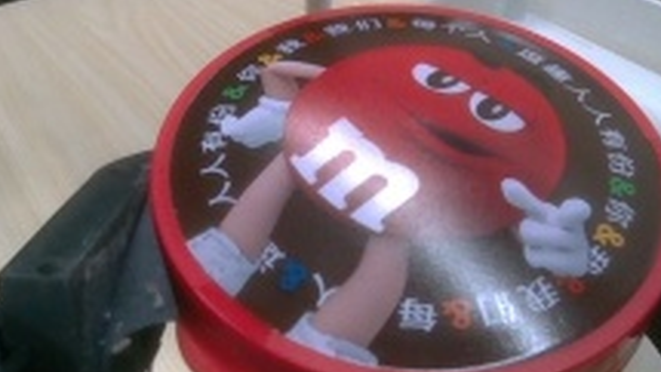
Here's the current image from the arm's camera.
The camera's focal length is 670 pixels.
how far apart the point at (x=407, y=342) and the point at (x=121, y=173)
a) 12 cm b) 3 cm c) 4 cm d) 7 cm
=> c
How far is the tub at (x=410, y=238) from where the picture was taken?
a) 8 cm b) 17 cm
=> a
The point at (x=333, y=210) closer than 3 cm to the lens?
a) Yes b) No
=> b
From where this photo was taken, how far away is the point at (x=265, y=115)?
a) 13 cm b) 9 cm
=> b
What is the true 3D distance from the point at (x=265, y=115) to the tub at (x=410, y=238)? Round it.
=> 3 cm
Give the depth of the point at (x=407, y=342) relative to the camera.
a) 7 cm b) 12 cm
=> a
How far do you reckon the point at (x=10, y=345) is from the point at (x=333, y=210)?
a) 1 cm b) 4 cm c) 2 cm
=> b
